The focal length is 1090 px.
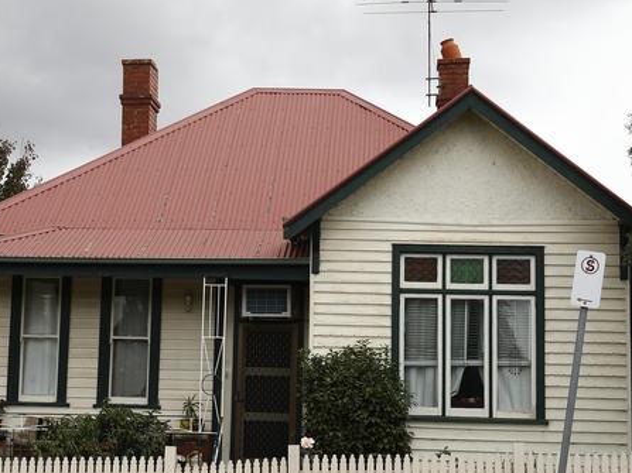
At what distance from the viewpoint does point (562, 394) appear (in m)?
13.8

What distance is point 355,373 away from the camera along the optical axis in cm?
1348

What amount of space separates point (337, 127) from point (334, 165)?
1.40 metres

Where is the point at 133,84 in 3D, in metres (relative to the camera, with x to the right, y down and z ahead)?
(-3.38, -2.83, 20.18)

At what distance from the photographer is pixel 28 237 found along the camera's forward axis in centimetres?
1598

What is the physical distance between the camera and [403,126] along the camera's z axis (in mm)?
19059

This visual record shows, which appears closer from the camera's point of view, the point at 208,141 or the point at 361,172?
the point at 361,172

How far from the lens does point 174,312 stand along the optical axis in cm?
1611

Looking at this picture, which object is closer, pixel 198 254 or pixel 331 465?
pixel 331 465

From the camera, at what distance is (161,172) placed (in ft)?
59.0

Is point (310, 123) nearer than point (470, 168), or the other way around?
point (470, 168)

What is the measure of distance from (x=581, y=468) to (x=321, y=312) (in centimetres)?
414

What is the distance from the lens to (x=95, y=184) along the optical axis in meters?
17.9

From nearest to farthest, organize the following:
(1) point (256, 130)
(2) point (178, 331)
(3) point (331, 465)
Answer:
(3) point (331, 465) → (2) point (178, 331) → (1) point (256, 130)

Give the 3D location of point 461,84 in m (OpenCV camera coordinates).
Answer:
(2.43, -2.55, 18.10)

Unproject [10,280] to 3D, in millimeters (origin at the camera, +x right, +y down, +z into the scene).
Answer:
(-4535, 651, 16232)

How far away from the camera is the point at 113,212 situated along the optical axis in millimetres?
16999

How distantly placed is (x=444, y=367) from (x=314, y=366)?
1.71 metres

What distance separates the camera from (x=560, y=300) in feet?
45.7

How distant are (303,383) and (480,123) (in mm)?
4093

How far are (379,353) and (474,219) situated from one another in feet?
7.11

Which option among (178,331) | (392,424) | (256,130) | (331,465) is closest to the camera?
(331,465)

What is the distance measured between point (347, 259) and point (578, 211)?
3082 mm
